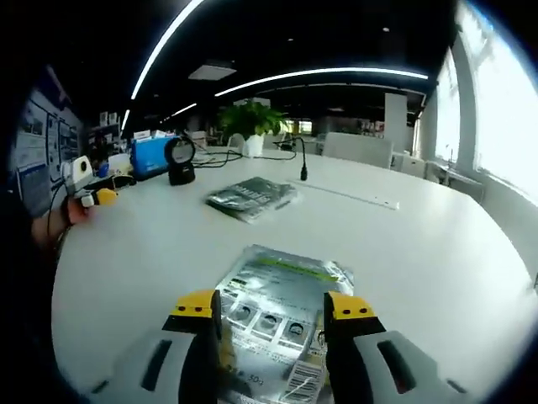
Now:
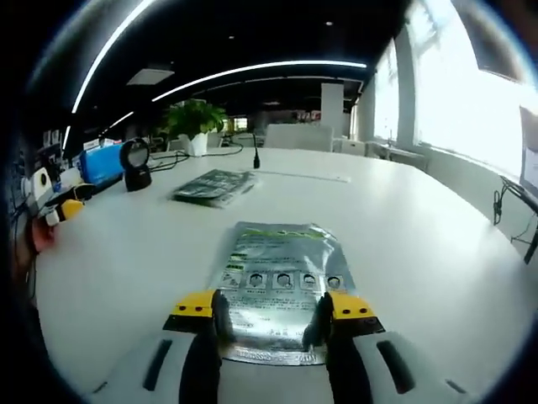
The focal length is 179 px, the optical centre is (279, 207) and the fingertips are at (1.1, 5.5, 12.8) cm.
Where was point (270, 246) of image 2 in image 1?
[273, 280]
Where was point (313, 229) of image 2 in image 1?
[329, 269]
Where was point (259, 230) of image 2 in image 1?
[270, 258]
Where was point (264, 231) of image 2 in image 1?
[275, 261]
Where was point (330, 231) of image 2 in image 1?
[350, 274]
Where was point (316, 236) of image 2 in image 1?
[329, 278]
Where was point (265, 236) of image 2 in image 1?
[273, 267]
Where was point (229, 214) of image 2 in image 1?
[253, 231]
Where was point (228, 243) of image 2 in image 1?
[236, 265]
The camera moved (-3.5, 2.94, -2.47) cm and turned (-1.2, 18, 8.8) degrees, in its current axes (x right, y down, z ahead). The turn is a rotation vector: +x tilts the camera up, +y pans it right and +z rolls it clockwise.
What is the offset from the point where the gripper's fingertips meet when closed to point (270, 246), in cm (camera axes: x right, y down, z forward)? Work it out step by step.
Same point in image 1: (273, 280)
Lens distortion: small
Without the rotation = (273, 280) rotated by (1.2, -18, -8.8) degrees = (227, 284)
Parallax in x = 227 - 270 = -43 px
Pixels from centre = 227 - 279 = -52 px
Depth = (focal length × move right - pixels from centre × move ahead) / parallax = (179 × (-3.5) - (-52) × (-2.47)) / (-43) = (-626.5 - 128.44) / (-43) = -754.94 / (-43) = 17.6 cm
Right of the camera = (x - centre x) × depth / focal length = (270 - 279) × 17.6 / 179 = -0.9 cm
Down from the camera = (y - centre y) × depth / focal length = (246 - 207) × 17.6 / 179 = 3.8 cm
Offset = (right, down, depth) - fingertips = (-0.9, 3.8, 17.6) - (1.1, 5.5, 12.8) = (-2.0, -1.7, 4.8) cm
Is that point where the fingertips would close? no
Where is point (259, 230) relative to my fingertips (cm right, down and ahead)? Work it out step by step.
Same point in image 1: (270, 258)
Lens distortion: small
Without the rotation = (270, 258) rotated by (1.2, -18, -8.8) degrees = (220, 262)
Parallax in x = 220 - 259 = -39 px
Pixels from centre = 220 - 279 = -59 px
Depth = (focal length × move right - pixels from centre × move ahead) / parallax = (179 × (-3.5) - (-59) × (-2.47)) / (-39) = (-626.5 - 145.73) / (-39) = -772.23 / (-39) = 19.8 cm
Right of the camera = (x - centre x) × depth / focal length = (259 - 279) × 19.8 / 179 = -2.2 cm
Down from the camera = (y - centre y) × depth / focal length = (230 - 207) × 19.8 / 179 = 2.5 cm
Offset = (right, down, depth) - fingertips = (-2.2, 2.5, 19.8) - (1.1, 5.5, 12.8) = (-3.3, -3.0, 7.0) cm
Is that point where the fingertips would close? no
